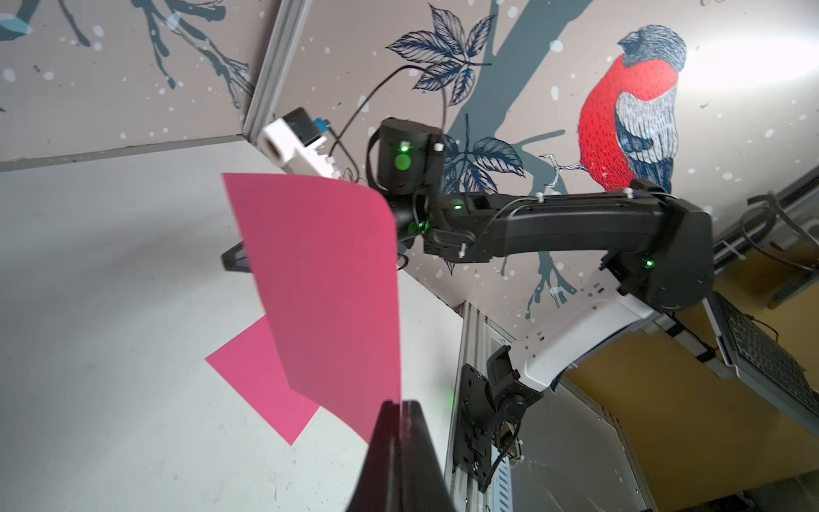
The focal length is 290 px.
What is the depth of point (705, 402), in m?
0.778
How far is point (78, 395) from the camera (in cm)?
27.2
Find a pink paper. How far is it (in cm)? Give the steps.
Pixel: (245, 361)
Edges: (234, 338), (302, 430)
Apparent size = sqrt((302 - 234)^2 + (430 - 338)^2) = 114 px
Actual size: about 14.6 cm
Distance from the camera = focal length * actual size / apparent size = 290 * 14.6 / 114 = 37.1 cm
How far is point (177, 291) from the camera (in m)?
0.388
